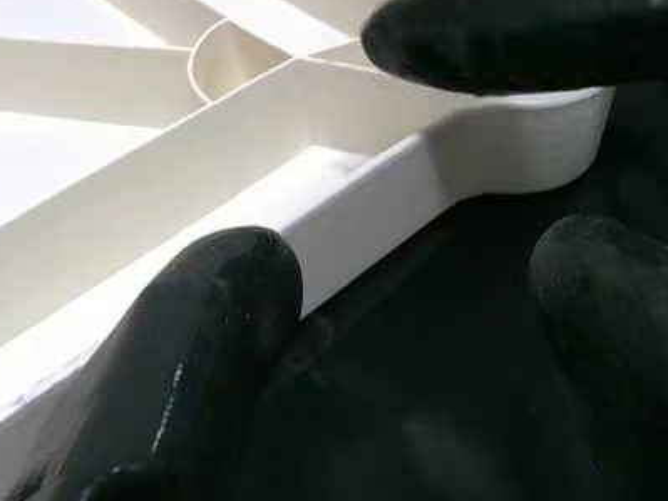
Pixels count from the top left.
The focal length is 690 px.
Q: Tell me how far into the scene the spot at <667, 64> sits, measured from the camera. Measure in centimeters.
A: 11.8
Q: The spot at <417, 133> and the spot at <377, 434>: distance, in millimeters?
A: 70
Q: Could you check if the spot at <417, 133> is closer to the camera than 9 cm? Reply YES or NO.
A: NO
